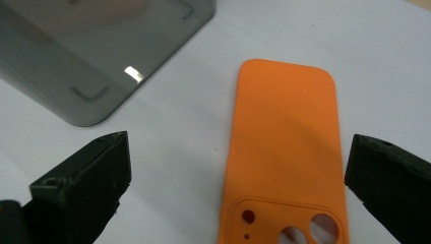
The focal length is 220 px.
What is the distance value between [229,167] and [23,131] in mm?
145

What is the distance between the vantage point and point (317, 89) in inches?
6.60

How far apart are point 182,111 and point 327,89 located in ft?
0.37

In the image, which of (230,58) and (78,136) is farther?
(230,58)

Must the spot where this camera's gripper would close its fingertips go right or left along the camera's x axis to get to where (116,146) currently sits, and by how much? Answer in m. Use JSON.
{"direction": "left", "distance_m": 0.043}

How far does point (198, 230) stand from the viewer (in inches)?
5.26

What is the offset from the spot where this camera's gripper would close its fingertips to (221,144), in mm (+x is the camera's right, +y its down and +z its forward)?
(-4, 7, 44)

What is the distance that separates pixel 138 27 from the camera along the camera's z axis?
0.630 feet

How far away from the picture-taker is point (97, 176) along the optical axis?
0.07 meters

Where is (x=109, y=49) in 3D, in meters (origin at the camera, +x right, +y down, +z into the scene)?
(-0.087, -0.061, 0.182)

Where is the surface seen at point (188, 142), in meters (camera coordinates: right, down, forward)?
(-0.018, 0.014, 0.155)

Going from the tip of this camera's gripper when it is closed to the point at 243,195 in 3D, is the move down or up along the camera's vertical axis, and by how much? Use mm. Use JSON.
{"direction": "down", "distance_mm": 37}

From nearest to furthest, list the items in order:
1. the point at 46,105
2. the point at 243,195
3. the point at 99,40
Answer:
the point at 243,195 → the point at 46,105 → the point at 99,40

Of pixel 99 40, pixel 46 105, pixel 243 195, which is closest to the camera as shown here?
pixel 243 195

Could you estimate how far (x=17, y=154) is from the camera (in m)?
0.15

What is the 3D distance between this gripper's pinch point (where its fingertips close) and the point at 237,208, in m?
0.05

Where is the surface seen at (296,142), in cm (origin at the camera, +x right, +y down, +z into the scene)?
(5.6, 1.4, 15.0)

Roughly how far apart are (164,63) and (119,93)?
0.142 feet

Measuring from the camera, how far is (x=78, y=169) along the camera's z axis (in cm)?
6.0

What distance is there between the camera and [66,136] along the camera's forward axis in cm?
15.3

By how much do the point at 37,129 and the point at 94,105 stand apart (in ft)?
0.13

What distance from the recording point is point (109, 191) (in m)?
0.07

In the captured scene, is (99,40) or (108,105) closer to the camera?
(108,105)

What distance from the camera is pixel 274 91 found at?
16.4 centimetres

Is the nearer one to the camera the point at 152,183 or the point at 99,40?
the point at 152,183

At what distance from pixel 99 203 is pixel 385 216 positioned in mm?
92

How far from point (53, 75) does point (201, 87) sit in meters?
0.12
